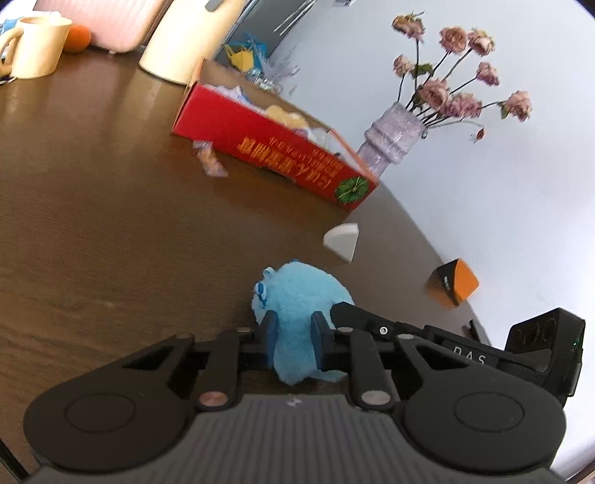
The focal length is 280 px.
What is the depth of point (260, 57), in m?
2.054
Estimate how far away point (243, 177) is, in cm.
31.7
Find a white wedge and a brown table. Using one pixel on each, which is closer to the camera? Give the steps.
White wedge: pixel (342, 240), depth: about 32.3 cm
Brown table: pixel (93, 223), depth: about 15.0 cm
Compare the depths: 15.0 < 32.3
Closer to the camera: brown table
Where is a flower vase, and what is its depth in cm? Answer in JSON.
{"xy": [391, 143], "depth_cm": 68.9}
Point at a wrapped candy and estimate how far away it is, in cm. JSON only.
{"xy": [212, 160], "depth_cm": 27.7}
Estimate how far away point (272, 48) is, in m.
2.423
